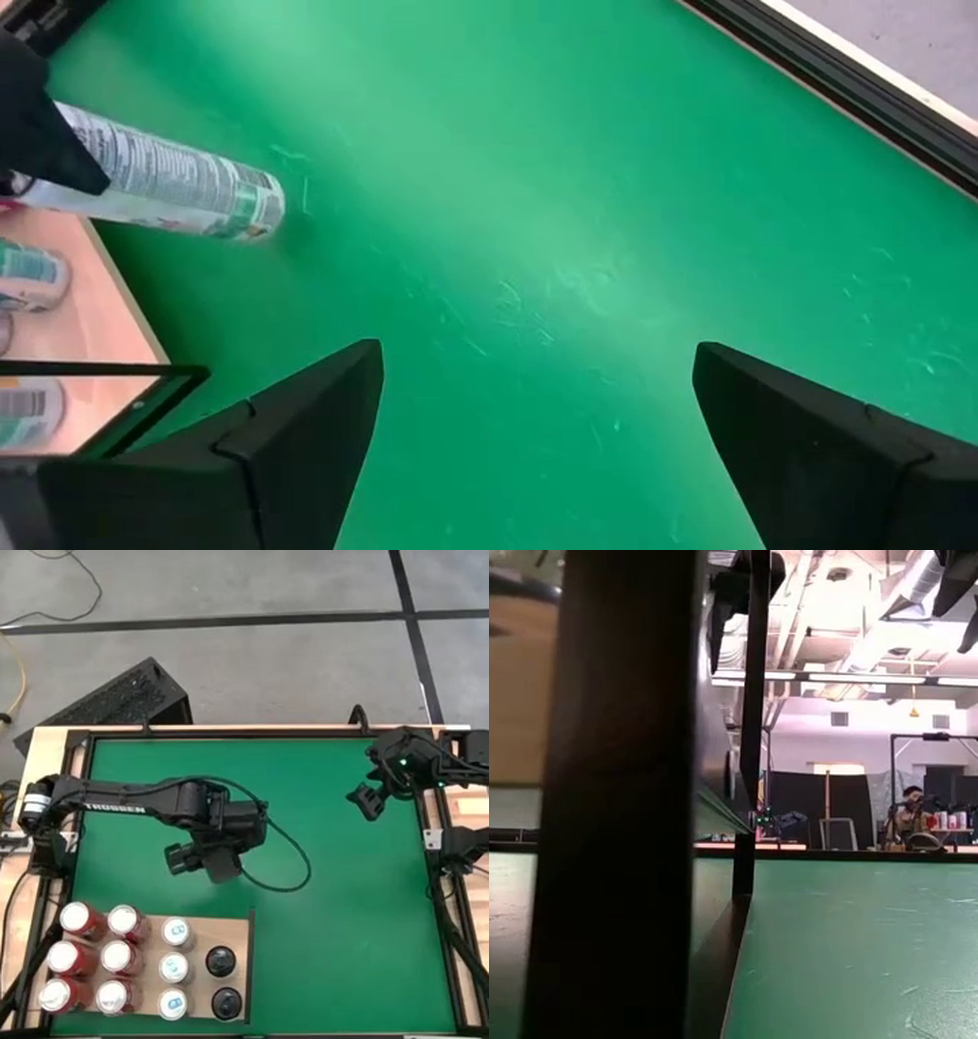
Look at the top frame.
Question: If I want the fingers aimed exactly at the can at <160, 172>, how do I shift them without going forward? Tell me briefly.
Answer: Shift it 21.7 cm left and 0.9 cm up.

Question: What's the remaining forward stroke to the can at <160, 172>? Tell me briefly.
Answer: The can at <160, 172> is 20.9 cm ahead.

